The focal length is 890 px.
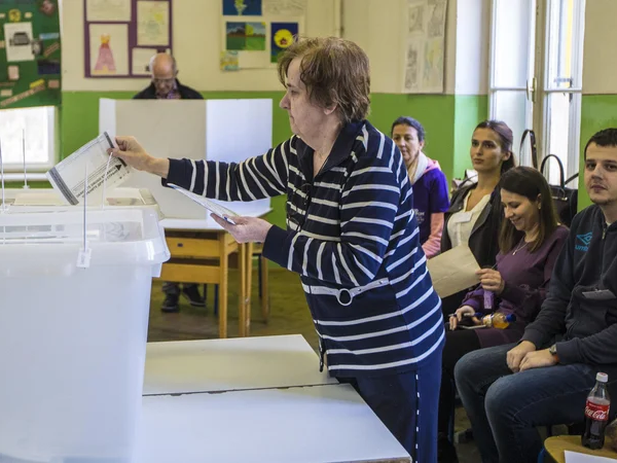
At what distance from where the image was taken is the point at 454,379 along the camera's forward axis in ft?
9.84

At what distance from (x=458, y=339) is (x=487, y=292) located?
20 centimetres

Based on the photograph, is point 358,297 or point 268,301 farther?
point 268,301

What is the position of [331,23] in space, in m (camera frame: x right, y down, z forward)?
(0.17, -1.53, 6.56)

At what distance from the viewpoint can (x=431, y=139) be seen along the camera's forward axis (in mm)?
5161

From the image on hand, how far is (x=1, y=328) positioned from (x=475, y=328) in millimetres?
2150

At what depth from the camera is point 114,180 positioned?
1.84m

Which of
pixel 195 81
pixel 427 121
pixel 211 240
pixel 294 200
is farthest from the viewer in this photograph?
pixel 195 81

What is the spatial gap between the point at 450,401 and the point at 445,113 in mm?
2346

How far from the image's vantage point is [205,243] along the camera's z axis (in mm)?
4379

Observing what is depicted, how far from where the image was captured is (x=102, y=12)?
6.40m

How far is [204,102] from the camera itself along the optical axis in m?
4.51

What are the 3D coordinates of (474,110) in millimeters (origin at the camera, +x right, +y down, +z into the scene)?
(934, -680, 5011)

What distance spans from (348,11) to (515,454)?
448 centimetres

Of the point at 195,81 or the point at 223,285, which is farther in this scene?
the point at 195,81

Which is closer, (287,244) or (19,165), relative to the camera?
(287,244)

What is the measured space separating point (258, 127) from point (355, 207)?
11.4 feet

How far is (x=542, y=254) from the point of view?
3.02 m

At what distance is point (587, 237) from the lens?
2.61 m

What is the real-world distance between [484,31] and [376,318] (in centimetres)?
361

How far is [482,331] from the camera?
301 cm

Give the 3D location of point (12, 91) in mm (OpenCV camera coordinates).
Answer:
(-2160, -1026, 6485)

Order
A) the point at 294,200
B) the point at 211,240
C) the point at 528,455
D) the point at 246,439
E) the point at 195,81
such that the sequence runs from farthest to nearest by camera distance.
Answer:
the point at 195,81 > the point at 211,240 > the point at 528,455 > the point at 294,200 > the point at 246,439
